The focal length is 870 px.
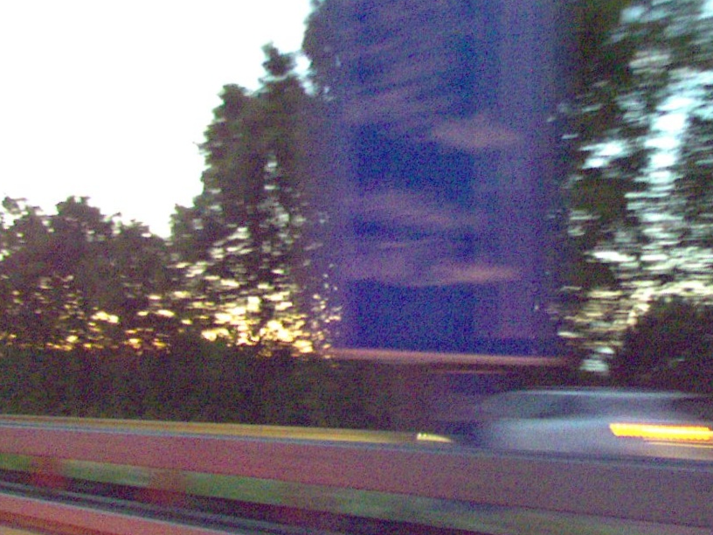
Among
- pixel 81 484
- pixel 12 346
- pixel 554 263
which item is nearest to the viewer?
pixel 554 263

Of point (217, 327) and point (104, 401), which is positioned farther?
point (104, 401)

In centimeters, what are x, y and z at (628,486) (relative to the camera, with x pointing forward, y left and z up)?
(1149, -370, -289)

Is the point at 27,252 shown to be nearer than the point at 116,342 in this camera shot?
No

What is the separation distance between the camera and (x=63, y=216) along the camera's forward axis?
34.3m

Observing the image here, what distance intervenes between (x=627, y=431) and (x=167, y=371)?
20.9 meters

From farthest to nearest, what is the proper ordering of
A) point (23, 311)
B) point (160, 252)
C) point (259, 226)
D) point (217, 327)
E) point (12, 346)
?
point (12, 346)
point (23, 311)
point (160, 252)
point (217, 327)
point (259, 226)

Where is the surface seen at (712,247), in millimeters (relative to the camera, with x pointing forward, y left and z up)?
(17251, -7123, 378)

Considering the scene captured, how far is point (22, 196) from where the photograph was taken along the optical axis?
38129mm

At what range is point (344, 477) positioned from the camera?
16595 millimetres

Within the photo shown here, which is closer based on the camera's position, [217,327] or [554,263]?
[554,263]

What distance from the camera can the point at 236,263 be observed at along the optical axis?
25.7 meters

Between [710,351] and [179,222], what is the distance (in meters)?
16.6

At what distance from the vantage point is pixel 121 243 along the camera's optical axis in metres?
30.1

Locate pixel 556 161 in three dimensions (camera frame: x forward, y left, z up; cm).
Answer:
(636, -145, 74)

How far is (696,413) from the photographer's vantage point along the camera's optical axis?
11.2 meters

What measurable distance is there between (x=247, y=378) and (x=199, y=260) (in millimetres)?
5199

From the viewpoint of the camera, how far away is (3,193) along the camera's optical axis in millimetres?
37176

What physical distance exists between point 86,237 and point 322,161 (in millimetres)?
32077

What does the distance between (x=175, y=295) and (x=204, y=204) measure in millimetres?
3023

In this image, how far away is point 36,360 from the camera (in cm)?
3681

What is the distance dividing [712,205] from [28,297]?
27.4m

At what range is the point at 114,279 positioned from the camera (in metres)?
32.9
